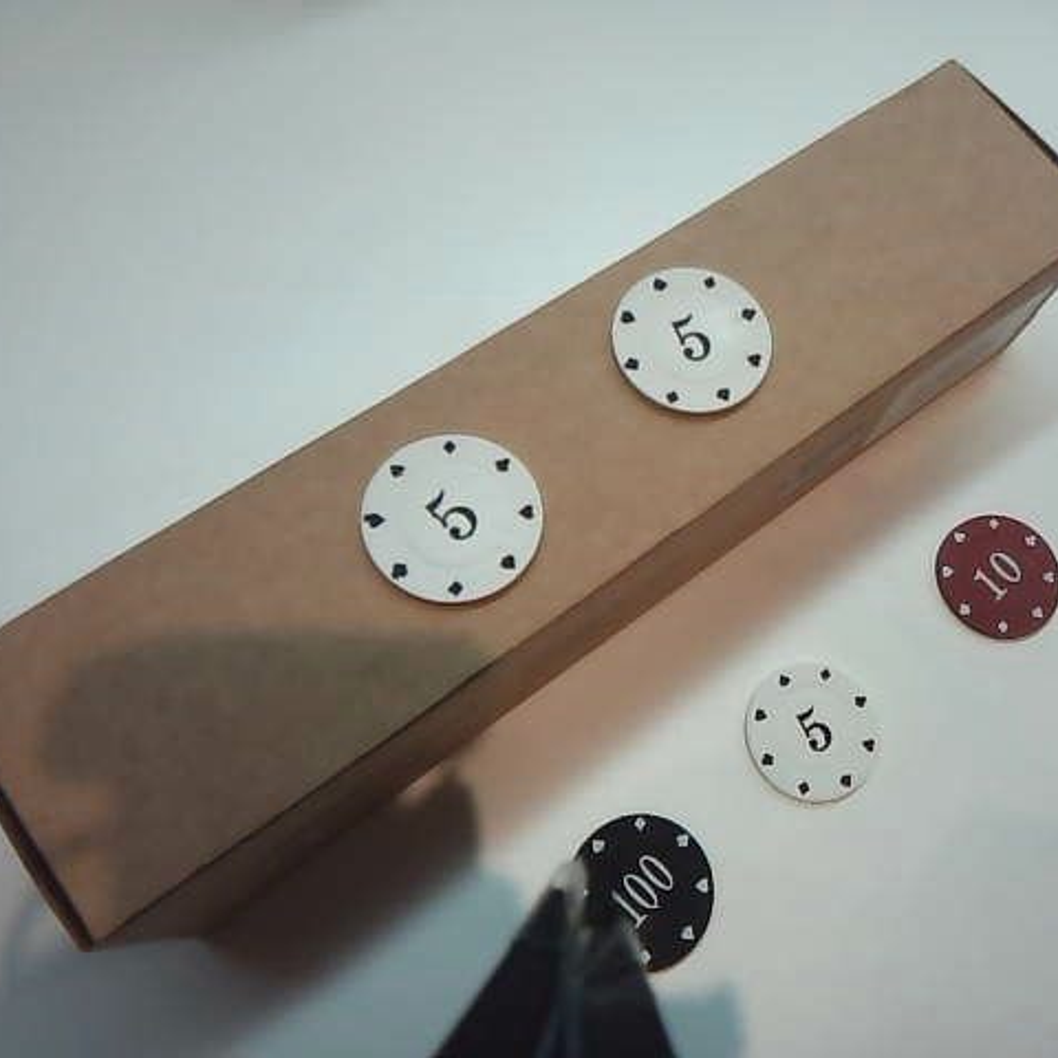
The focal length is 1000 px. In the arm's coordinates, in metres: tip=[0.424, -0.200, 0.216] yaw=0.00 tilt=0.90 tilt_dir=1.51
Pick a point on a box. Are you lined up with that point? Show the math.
Box: pixel (173, 728)
Going straight down, the gripper lands at: (575, 939)
Gap right in the picture ≈ -0.081 m
Gap up in the picture ≈ 0.036 m
Picture right, in the arm's axes = (cos(yaw), sin(yaw)) = (cos(0.00), sin(0.00)) = (1.000, 0.000)
Picture up, in the arm's axes = (-sin(yaw), cos(yaw)) = (0.000, 1.000)
Move = gap right × picture right + gap up × picture up = -0.081 × (1.000, 0.000) + 0.036 × (0.000, 1.000) = (-0.081, 0.036) m
Target = tip + move = (0.424, -0.200) + (-0.081, 0.036) = (0.343, -0.164) m
Length of the move = √((-0.081)² + 0.036²) = 0.089 m
Lined up (within 0.02 m)? 0.089 ≥ 0.02, so no
